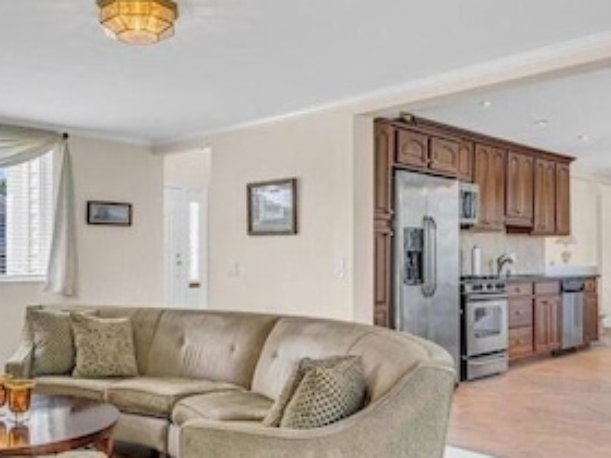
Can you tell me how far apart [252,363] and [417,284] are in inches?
82.5

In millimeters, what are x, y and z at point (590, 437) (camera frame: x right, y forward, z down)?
(1696, 4386, 1264)

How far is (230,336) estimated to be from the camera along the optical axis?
13.0ft

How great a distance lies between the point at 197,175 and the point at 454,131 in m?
3.21

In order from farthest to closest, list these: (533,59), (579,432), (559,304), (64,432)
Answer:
1. (559,304)
2. (579,432)
3. (533,59)
4. (64,432)

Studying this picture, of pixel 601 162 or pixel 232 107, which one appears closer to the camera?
pixel 232 107

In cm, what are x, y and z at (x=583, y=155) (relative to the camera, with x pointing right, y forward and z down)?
(316, 829, -86)

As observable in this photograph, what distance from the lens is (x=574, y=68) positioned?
368cm

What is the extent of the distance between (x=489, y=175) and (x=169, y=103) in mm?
3579

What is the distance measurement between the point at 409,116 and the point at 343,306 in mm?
1756

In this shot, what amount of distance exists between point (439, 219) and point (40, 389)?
3.53 meters

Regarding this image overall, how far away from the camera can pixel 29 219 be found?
541 cm

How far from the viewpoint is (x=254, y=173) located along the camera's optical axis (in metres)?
5.45

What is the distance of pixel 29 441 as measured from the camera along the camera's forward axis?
94.4 inches

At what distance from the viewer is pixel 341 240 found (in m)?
4.79

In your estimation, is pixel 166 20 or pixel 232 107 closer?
pixel 166 20

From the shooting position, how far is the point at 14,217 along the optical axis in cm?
531

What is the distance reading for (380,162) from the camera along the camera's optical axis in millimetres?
5221

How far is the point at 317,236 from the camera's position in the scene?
195 inches

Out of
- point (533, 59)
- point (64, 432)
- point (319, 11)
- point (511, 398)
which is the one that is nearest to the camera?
point (64, 432)

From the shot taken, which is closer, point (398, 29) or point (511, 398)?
point (398, 29)

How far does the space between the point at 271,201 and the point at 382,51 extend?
191cm

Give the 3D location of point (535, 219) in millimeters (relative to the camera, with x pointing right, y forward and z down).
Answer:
(2434, 7669, -113)
